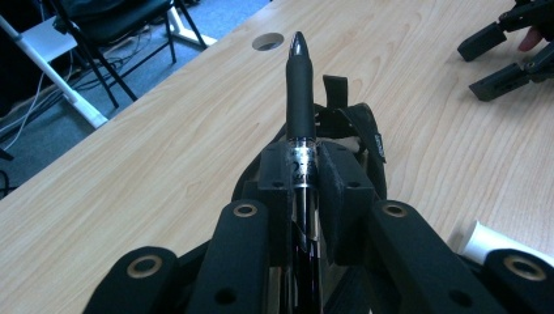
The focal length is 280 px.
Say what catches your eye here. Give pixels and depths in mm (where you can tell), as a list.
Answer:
- pen (299,84)
- pencil case (356,123): 198 mm

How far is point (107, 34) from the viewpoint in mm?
1034

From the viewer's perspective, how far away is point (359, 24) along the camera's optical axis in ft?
1.347

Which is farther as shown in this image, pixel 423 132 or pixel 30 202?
pixel 30 202

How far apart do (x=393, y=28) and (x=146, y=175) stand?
37.0cm

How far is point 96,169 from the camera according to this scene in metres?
0.327

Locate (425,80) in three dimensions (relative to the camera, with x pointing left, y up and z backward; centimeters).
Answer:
(-16.5, 8.6, -31.5)

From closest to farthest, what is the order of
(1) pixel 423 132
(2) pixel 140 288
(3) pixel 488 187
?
(2) pixel 140 288 → (3) pixel 488 187 → (1) pixel 423 132

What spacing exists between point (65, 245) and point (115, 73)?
3.282 feet

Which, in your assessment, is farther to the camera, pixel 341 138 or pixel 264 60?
pixel 264 60

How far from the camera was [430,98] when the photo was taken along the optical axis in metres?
0.297

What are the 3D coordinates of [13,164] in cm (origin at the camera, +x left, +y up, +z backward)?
(129.3, -3.4, -138.2)

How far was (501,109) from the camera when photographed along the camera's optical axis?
0.271 m

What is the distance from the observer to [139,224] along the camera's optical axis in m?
0.269

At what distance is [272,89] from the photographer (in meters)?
0.355

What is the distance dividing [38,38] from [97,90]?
39.1cm

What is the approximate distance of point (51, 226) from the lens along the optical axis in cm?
28.8

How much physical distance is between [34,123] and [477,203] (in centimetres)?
203.4
